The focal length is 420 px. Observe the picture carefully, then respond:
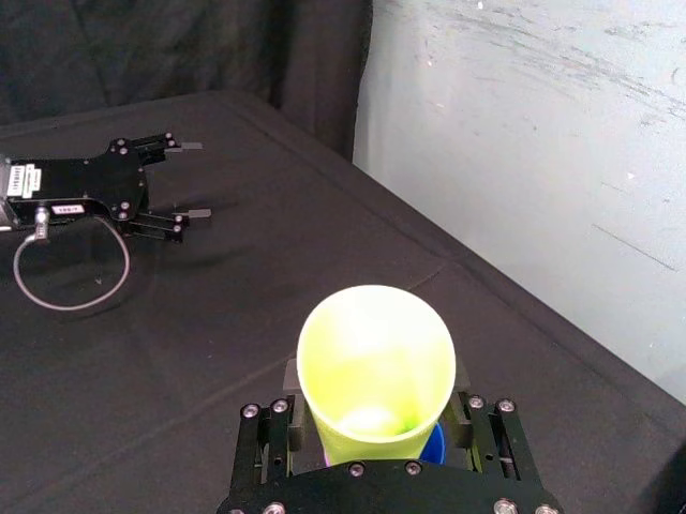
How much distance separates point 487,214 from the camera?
790 mm

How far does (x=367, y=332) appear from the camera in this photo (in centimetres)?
17.8

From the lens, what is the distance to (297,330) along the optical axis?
0.387 meters

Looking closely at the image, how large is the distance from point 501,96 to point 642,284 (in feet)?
1.170

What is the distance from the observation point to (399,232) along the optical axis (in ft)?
1.654

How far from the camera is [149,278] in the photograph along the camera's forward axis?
0.422m

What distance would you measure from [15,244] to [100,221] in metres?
0.083

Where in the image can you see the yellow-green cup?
[375, 364]

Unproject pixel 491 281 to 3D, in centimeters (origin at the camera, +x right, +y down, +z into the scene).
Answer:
(15.4, 1.9, 45.1)

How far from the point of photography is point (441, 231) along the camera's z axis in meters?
0.510

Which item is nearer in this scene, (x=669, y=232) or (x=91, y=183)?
(x=91, y=183)

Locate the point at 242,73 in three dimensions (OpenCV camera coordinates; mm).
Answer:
(-196, -358, 788)

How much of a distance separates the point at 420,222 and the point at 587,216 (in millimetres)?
291

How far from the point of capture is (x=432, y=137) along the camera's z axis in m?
0.838

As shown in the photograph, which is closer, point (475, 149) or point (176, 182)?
point (176, 182)

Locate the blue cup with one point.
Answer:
(431, 442)

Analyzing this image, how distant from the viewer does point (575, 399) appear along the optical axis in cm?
35.0

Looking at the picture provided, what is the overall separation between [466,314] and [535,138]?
38.7 centimetres

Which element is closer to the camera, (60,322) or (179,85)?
(60,322)
